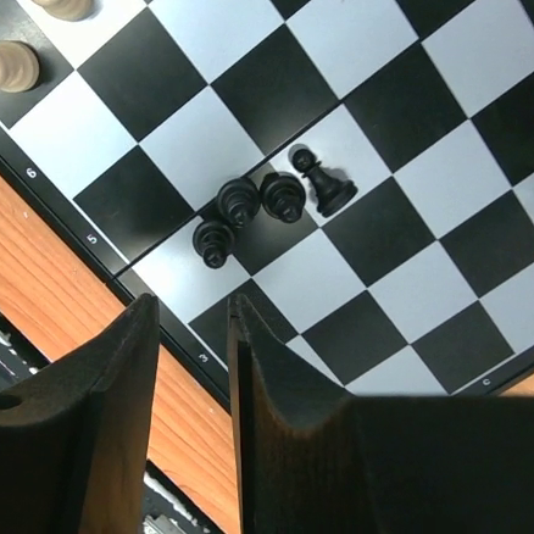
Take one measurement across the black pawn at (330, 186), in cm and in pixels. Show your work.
Physical size ≈ 2.2 cm
Endpoints: (311, 152), (342, 207)
Size in the image = √((342 - 311)² + (207 - 152)²) = 63 px
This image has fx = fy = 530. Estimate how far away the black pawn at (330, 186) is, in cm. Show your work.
Distance = focal length × physical size / size in the image = 530 × 2.2 / 63 = 18.5 cm
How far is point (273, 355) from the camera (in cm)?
9.7
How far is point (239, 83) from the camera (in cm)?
17.5
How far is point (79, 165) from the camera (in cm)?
18.4
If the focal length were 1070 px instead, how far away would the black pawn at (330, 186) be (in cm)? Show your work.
Distance = focal length × physical size / size in the image = 1070 × 2.2 / 63 = 37.4 cm
